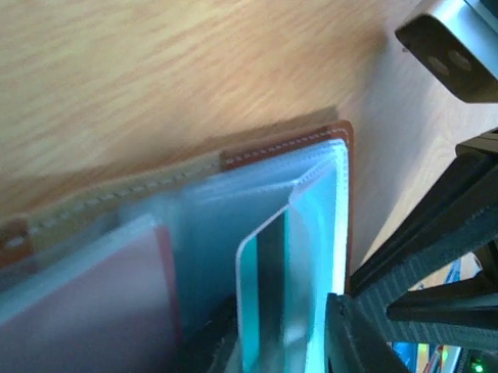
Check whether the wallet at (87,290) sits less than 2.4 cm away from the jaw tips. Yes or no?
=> No
